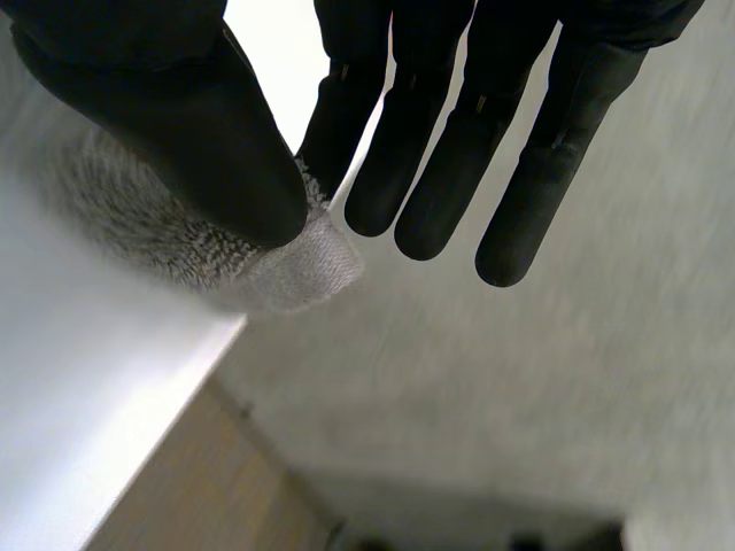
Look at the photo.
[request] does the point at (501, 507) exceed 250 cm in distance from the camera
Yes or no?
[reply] no
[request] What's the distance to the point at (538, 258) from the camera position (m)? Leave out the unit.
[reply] 0.696
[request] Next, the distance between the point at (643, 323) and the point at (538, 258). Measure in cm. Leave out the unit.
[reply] 20.1
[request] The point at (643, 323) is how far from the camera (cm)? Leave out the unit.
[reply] 70.9
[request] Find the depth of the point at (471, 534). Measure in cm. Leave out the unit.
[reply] 117.7
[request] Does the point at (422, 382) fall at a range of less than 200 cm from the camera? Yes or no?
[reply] yes
